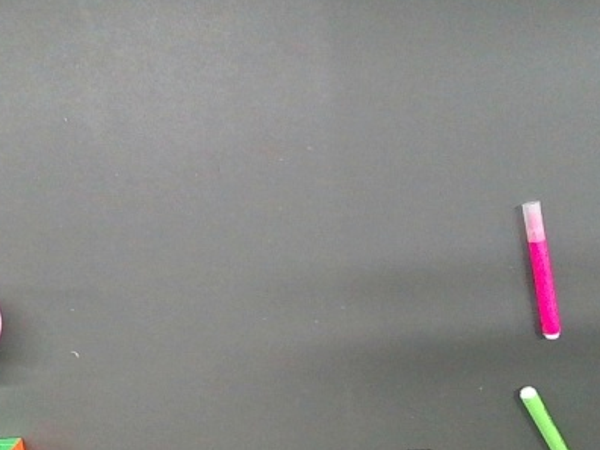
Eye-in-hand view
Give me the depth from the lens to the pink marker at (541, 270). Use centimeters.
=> It's roughly 54.5 centimeters from the lens.
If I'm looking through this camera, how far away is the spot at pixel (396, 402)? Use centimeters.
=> Depth: 57.1 centimeters.
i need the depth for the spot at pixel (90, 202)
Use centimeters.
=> Around 54.0 centimeters.
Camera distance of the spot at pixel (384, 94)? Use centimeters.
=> I'd estimate 53.0 centimeters.
